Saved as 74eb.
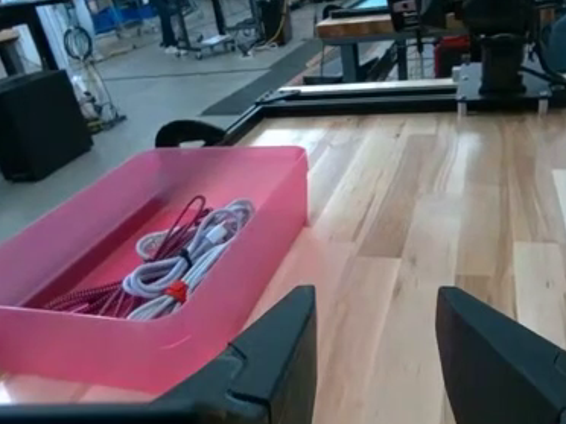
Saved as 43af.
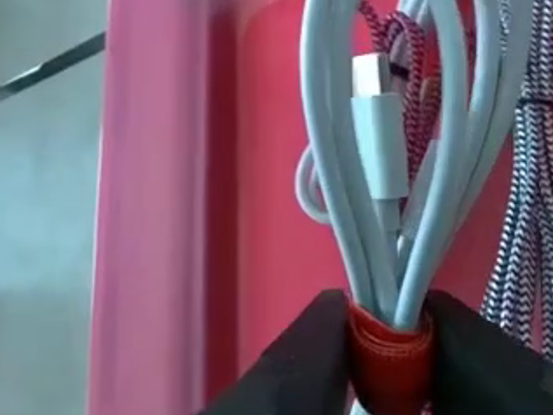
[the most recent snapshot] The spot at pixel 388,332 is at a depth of 0.1 metres.
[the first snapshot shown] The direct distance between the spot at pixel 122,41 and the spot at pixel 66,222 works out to 5.5 metres.
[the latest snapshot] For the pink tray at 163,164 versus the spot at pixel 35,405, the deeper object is the spot at pixel 35,405.
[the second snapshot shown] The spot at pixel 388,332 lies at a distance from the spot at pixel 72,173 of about 2.0 metres.
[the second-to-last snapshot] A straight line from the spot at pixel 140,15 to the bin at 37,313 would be 5.4 metres long.
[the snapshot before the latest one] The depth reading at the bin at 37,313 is 0.3 metres.
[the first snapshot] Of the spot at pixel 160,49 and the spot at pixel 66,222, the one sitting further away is the spot at pixel 160,49.
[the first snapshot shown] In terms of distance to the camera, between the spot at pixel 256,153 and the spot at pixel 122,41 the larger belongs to the spot at pixel 122,41.
